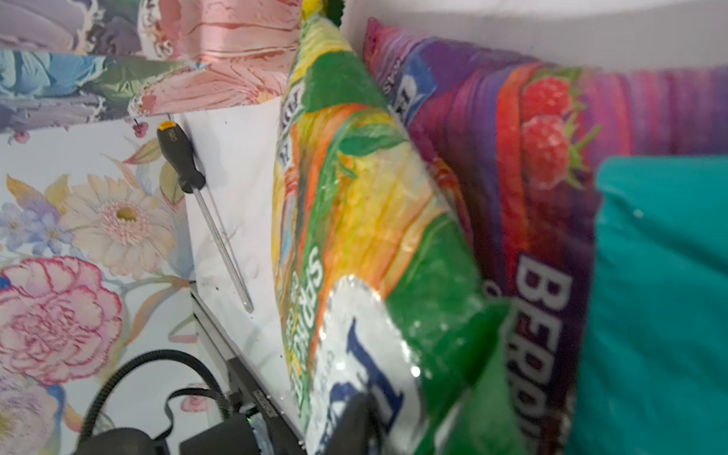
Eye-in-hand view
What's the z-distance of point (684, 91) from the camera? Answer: 5.4 centimeters
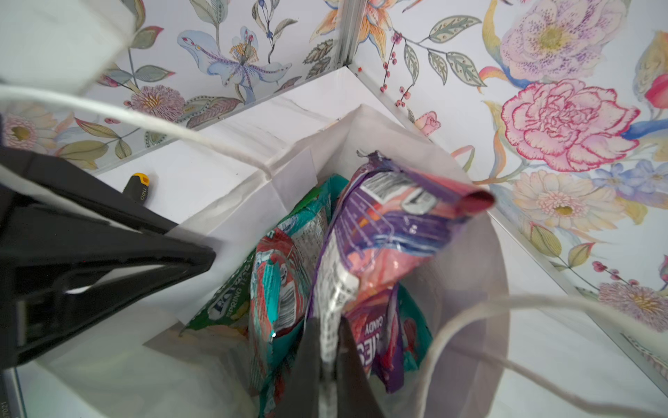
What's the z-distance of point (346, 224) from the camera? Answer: 9.9 centimeters
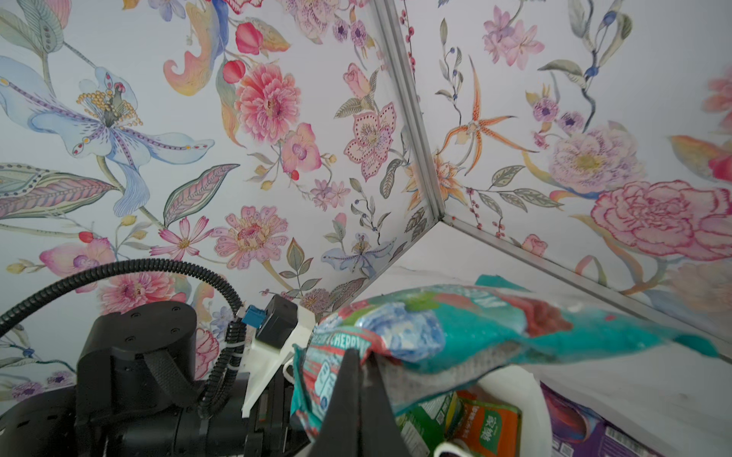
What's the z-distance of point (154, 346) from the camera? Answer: 18.8 centimeters
